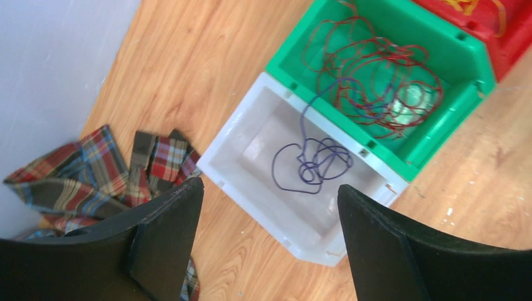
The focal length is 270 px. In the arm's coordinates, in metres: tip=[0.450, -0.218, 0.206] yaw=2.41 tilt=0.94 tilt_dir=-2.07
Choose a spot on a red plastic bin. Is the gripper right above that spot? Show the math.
Red plastic bin: at (516, 41)
Going straight down, the gripper lands at: (317, 174)
Offset right in the image: about 0.178 m
Offset up in the image: about 0.124 m
Image right, in the arm's axes = (cos(yaw), sin(yaw)) = (cos(2.41), sin(2.41)) = (-0.744, 0.668)
Image up, in the arm's axes = (-sin(yaw), cos(yaw)) = (-0.668, -0.744)
Move = offset right * image right + offset up * image up = 0.178 * (-0.744, 0.668) + 0.124 * (-0.668, -0.744) = (-0.215, 0.027) m
New position = tip + move = (0.450, -0.218) + (-0.215, 0.027) = (0.235, -0.191) m
Distance to move = sqrt((-0.215)^2 + 0.027^2) = 0.217 m
Lined up (within 0.02 m)? 0.217 >= 0.02, so no
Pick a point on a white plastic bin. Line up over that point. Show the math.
White plastic bin: at (296, 216)
Going straight down, the gripper lands at: (317, 174)
Offset right in the image: about -0.024 m
Offset up in the image: about -0.051 m
Image right, in the arm's axes = (cos(yaw), sin(yaw)) = (cos(2.41), sin(2.41)) = (-0.744, 0.668)
Image up, in the arm's axes = (-sin(yaw), cos(yaw)) = (-0.668, -0.744)
Move = offset right * image right + offset up * image up = -0.024 * (-0.744, 0.668) + (-0.051) * (-0.668, -0.744) = (0.052, 0.022) m
New position = tip + move = (0.450, -0.218) + (0.052, 0.022) = (0.502, -0.196) m
Distance to move = sqrt(0.052^2 + 0.022^2) = 0.056 m
Lined up to begin with (within 0.02 m)? 0.056 >= 0.02, so no
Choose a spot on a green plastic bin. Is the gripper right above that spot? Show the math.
Green plastic bin: at (407, 24)
Going straight down, the gripper lands at: (317, 174)
Offset right in the image: about 0.088 m
Offset up in the image: about 0.140 m
Image right, in the arm's axes = (cos(yaw), sin(yaw)) = (cos(2.41), sin(2.41)) = (-0.744, 0.668)
Image up, in the arm's axes = (-sin(yaw), cos(yaw)) = (-0.668, -0.744)
Move = offset right * image right + offset up * image up = 0.088 * (-0.744, 0.668) + 0.140 * (-0.668, -0.744) = (-0.159, -0.045) m
New position = tip + move = (0.450, -0.218) + (-0.159, -0.045) = (0.291, -0.263) m
Distance to move = sqrt((-0.159)^2 + (-0.045)^2) = 0.165 m
Lined up (within 0.02 m)? 0.165 >= 0.02, so no
